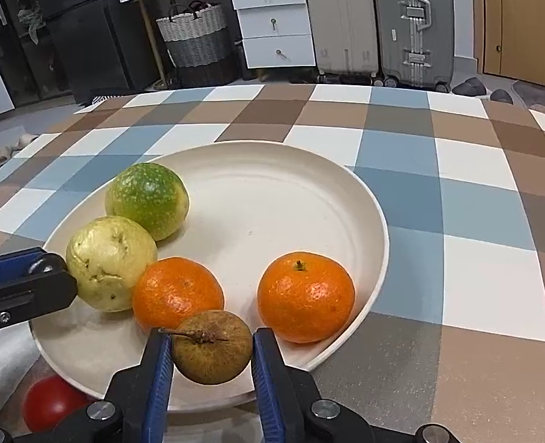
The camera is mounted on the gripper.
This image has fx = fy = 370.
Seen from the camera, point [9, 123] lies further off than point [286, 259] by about 92.2 inches.
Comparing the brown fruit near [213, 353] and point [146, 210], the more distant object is point [146, 210].
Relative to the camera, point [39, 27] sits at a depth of 80.8 inches.
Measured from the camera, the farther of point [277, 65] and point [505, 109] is point [277, 65].
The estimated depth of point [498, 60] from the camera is 72.6 inches.
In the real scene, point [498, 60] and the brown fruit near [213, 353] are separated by 98.9 inches, point to point.
